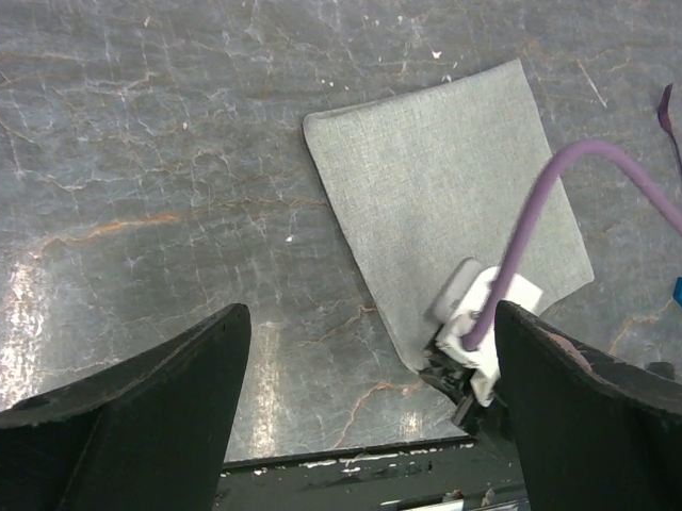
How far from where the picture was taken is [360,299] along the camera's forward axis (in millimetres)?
375

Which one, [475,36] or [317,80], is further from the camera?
[475,36]

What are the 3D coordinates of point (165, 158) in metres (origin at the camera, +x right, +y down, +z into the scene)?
(-0.117, -0.066, 0.319)

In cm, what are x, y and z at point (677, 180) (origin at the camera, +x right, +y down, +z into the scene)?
(45.8, -10.3, 59.0)

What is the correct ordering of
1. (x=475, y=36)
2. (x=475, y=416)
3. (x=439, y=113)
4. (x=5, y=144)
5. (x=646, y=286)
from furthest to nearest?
(x=646, y=286), (x=475, y=36), (x=439, y=113), (x=5, y=144), (x=475, y=416)

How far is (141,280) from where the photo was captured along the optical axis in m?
0.308

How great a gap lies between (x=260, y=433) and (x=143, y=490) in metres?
0.266

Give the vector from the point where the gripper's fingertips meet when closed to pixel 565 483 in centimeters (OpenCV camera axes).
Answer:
(3.7, 2.8, -5.8)

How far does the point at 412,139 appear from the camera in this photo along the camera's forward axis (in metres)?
0.405

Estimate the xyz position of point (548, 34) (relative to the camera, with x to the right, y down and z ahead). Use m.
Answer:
(0.231, -0.246, 0.493)

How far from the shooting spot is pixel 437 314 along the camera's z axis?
0.230 metres

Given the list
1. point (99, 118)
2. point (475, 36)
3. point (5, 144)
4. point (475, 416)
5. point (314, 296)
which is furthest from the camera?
point (475, 36)

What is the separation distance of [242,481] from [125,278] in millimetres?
161

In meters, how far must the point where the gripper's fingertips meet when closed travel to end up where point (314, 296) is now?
0.212

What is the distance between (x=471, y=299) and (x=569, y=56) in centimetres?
42.1

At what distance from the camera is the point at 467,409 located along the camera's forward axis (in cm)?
25.8

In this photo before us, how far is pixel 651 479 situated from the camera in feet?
0.203

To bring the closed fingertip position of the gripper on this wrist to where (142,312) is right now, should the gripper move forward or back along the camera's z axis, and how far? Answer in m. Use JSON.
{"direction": "forward", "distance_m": 0.158}

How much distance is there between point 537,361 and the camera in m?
0.106

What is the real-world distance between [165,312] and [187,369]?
8.92 inches

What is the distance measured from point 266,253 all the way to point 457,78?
25.2 centimetres

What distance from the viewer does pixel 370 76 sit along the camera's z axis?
0.391 metres

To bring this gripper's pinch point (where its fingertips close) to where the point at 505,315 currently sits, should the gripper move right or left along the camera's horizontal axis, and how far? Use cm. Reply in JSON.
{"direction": "right", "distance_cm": 3.9}

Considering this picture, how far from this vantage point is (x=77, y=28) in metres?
0.301

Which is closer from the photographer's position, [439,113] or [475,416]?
[475,416]

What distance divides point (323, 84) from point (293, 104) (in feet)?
0.108

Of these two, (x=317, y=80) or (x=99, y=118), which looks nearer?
(x=99, y=118)
